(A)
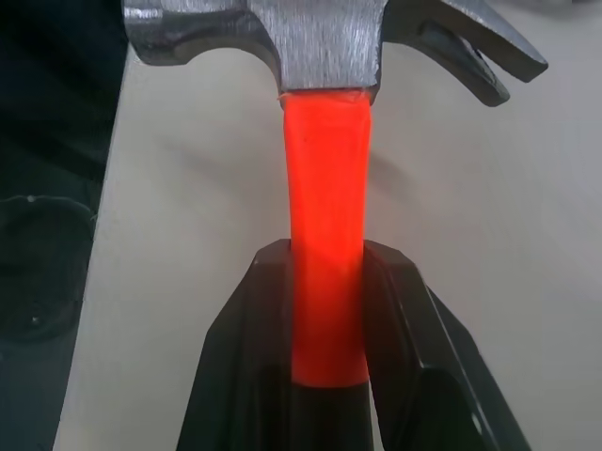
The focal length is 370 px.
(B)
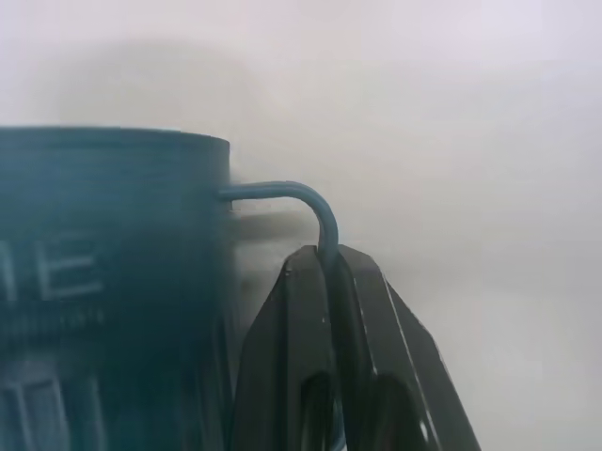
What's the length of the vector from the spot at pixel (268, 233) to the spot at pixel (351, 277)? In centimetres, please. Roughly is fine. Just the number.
4
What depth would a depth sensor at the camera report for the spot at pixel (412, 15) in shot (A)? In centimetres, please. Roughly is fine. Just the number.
9
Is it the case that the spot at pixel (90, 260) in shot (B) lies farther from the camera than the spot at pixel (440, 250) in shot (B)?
no
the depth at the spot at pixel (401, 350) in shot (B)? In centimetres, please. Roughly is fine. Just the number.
6
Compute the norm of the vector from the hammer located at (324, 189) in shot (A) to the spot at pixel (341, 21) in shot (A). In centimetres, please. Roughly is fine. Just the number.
4
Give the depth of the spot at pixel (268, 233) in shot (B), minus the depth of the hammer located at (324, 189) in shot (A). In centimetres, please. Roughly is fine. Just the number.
2
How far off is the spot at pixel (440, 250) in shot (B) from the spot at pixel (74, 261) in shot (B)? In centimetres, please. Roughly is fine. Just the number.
9
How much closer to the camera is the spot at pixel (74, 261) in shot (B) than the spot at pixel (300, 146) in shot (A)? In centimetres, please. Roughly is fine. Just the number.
2
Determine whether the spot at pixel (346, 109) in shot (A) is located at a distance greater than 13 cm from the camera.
no
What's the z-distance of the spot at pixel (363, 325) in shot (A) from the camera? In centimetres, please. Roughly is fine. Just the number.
8
